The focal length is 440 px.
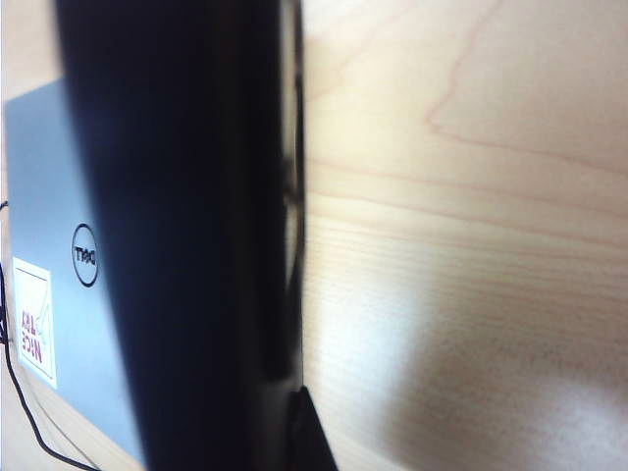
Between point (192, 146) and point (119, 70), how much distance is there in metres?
0.093

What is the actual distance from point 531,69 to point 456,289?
6.9 cm

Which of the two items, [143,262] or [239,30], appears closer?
[239,30]

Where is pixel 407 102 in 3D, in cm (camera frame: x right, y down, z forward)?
(3.0, -4.5, 15.3)

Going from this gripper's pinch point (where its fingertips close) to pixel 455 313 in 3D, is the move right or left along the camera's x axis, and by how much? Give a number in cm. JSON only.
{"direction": "right", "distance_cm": 5.3}

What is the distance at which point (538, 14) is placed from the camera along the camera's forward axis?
0.408ft

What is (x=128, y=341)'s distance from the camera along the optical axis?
265 millimetres

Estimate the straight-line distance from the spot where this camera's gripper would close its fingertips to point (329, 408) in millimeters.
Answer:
96

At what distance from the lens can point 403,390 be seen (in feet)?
0.524

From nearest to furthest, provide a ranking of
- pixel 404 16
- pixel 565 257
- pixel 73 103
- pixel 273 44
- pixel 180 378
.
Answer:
pixel 565 257
pixel 404 16
pixel 273 44
pixel 180 378
pixel 73 103

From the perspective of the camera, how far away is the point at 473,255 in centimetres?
13.9

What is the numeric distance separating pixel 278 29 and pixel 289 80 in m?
0.019

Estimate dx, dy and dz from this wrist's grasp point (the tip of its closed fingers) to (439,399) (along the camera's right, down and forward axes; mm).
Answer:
(49, 19, 55)

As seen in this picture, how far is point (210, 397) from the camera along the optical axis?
21.3 cm

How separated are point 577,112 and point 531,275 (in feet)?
0.150

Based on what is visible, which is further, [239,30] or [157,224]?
[157,224]

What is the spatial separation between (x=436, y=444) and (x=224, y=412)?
101mm

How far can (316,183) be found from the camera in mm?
182

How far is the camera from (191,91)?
206 mm

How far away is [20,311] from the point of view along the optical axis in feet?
1.276

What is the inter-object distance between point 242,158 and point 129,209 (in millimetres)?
104

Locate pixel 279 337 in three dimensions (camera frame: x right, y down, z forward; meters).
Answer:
(-0.017, 0.042, 0.182)

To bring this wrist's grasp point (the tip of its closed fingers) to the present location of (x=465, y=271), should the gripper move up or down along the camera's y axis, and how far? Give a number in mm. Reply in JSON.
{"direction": "up", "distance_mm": 25}

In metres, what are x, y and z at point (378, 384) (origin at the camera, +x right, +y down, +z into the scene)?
(0.022, 0.056, 0.167)

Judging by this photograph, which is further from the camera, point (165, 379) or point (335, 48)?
point (165, 379)

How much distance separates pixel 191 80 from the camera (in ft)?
0.675

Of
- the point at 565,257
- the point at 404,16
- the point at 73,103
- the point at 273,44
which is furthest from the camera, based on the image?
the point at 73,103
